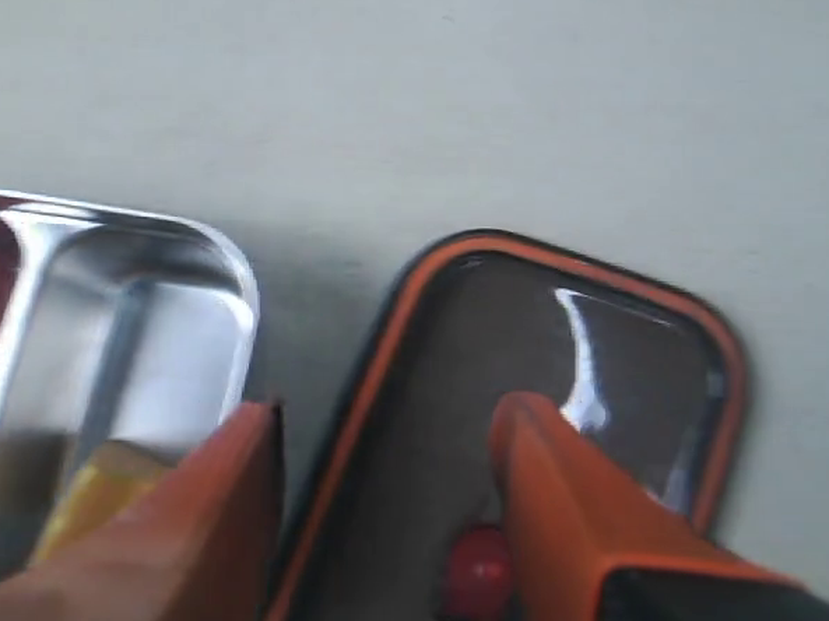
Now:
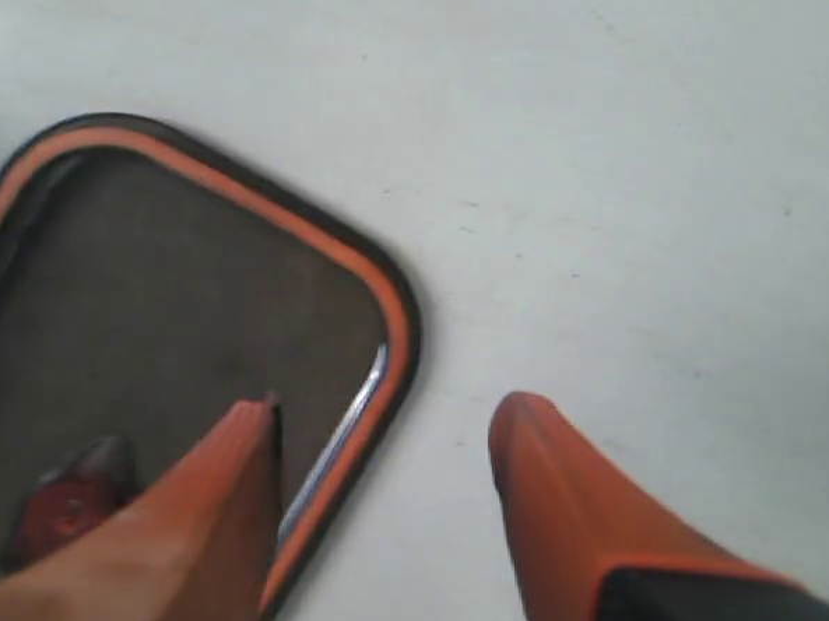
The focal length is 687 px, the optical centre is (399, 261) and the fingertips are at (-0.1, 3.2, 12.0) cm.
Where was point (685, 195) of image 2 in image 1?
out of view
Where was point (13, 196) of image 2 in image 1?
[415, 296]
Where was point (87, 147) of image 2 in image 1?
[470, 252]
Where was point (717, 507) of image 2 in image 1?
out of view
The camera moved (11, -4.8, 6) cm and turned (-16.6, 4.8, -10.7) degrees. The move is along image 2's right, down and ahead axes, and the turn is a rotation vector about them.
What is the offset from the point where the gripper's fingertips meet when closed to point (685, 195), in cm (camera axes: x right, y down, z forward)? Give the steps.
Same point in image 1: out of view, so can't triangulate
Estimated depth: about 25.0 cm
Right of the camera = (x - centre x) * depth / focal length = (685 - 399) * 25.0 / 687 = 10.4 cm
Down from the camera = (y - centre y) * depth / focal length = (195 - 261) * 25.0 / 687 = -2.4 cm
Offset = (right, down, depth) - fingertips = (10.4, -2.4, 25.0) - (-0.1, 3.2, 12.0) = (10.5, -5.6, 13.0) cm
Between the fingers? no
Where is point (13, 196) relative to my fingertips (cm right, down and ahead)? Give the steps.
Same point in image 1: (415, 296)
Lens distortion: small
With the camera's turn undone = (415, 296) rotated by (16.6, -4.8, 10.7) degrees = (369, 92)
Parallax in x = 369 - 13 = 356 px
Pixels from centre = 369 - 399 = -30 px
Depth = (focal length * move right - pixels from centre * move ahead) / parallax = (687 * 11 - (-30) * 6) / 356 = (7557 - (-180)) / 356 = 7737 / 356 = 21.7 cm
Right of the camera: about -12.0 cm
Down from the camera: about -2.0 cm
Offset = (right, down, depth) - fingertips = (-12.0, -2.0, 21.7) - (-0.1, 3.2, 12.0) = (-11.9, -5.2, 9.7) cm
Between the fingers? no
